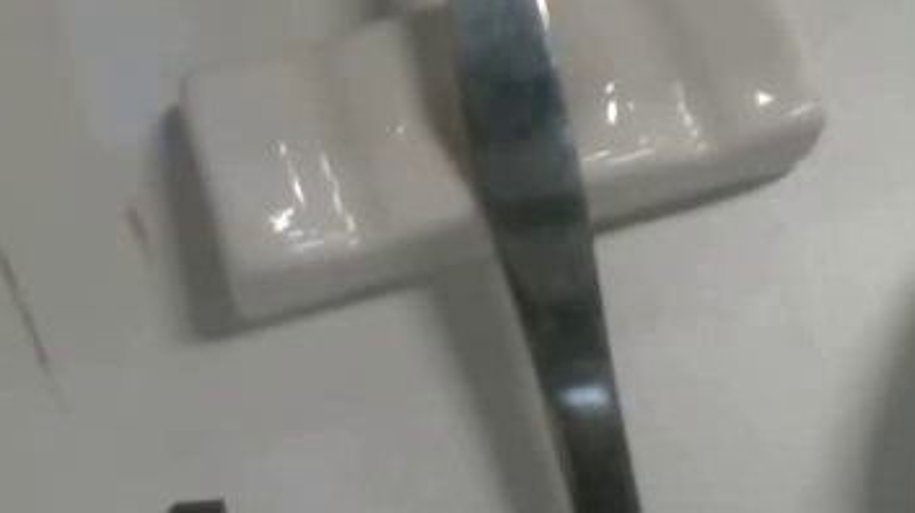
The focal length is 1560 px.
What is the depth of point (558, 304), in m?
0.259
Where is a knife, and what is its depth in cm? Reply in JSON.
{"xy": [522, 141], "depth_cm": 25.6}
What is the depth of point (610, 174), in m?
0.259
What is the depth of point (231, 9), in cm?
29.1
